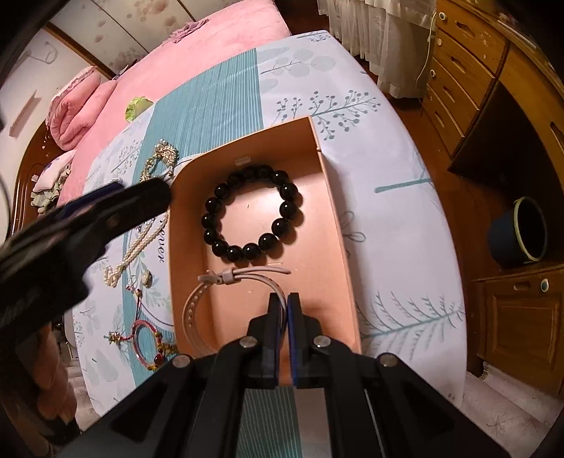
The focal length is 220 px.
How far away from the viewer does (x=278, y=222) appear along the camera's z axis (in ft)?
0.541

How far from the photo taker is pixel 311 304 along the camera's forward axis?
6.23 inches

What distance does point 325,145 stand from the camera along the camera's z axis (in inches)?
7.24

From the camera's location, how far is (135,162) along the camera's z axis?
0.288 meters

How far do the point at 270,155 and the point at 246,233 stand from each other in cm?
7.1

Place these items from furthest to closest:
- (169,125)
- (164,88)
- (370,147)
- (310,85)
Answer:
(164,88) → (169,125) → (310,85) → (370,147)

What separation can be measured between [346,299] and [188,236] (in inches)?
5.55

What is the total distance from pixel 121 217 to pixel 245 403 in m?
0.182

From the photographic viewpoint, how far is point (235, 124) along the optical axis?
226 millimetres

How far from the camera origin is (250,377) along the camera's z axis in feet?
0.219

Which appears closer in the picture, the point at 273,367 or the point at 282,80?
the point at 273,367

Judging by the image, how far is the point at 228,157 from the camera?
16.9cm

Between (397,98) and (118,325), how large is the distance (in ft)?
4.528

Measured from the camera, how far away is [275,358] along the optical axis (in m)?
0.075

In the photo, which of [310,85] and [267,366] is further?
[310,85]

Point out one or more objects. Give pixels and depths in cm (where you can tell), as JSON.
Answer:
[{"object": "pale strap", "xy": [190, 304], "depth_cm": 13.2}, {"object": "black bead bracelet", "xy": [252, 217]}, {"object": "pink box", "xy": [327, 197]}]

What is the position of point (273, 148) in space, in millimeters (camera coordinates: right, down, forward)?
(-7, -77, 165)

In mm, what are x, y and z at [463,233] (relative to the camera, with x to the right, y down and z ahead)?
(742, -39, 655)
